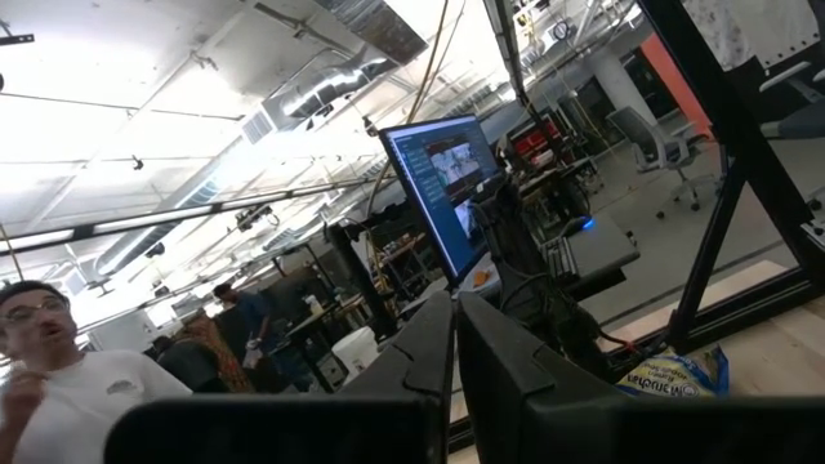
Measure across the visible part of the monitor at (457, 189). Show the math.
Real size ≈ 40.6 cm
Endpoints: (425, 123), (485, 247)
Size in the image = √((485 - 425)² + (247 - 123)²) = 138 px
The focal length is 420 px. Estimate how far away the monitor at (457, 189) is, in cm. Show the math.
Depth = focal length × real size / size in the image = 420 × 40.6 / 138 = 123.6 cm
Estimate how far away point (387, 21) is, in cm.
339.6
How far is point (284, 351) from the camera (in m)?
4.59
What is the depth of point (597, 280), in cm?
105.9
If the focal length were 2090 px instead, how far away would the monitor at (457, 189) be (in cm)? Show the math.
Depth = focal length × real size / size in the image = 2090 × 40.6 / 138 = 614.9 cm
